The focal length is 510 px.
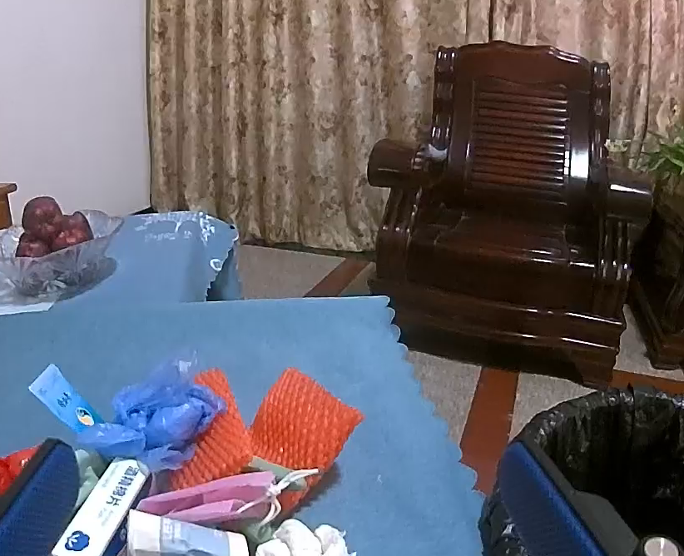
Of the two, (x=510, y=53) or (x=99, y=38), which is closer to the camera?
(x=510, y=53)

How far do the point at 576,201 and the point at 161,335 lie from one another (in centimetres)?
164.4

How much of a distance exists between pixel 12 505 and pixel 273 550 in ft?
0.861

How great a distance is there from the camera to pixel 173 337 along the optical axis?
2.049ft

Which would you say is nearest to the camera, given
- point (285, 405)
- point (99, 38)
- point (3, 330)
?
point (285, 405)

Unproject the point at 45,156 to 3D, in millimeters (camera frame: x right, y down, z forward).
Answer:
(-1302, -559, 1961)

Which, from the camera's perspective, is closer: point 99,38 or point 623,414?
point 623,414

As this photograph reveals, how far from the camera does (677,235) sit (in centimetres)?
144.4

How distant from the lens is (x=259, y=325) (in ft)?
2.127

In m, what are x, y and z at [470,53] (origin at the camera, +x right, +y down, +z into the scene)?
(0.528, -0.897, 1.876)

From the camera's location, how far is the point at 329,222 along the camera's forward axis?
2512 millimetres

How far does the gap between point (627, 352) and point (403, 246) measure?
35.53 inches

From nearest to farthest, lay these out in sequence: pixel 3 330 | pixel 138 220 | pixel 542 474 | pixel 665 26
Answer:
1. pixel 542 474
2. pixel 3 330
3. pixel 138 220
4. pixel 665 26

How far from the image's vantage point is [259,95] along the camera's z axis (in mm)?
2384

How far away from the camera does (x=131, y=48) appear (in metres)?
2.389

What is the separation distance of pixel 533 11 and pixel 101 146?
82.40 inches

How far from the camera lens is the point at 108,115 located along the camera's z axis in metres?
2.314

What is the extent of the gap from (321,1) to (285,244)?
1.232 metres

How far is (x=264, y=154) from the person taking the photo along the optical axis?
8.141 feet

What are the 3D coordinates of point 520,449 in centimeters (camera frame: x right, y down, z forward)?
(4.0, 3.7, 10.4)

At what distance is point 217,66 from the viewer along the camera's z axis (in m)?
2.396

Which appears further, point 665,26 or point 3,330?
point 665,26

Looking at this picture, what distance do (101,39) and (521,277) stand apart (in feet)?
7.232
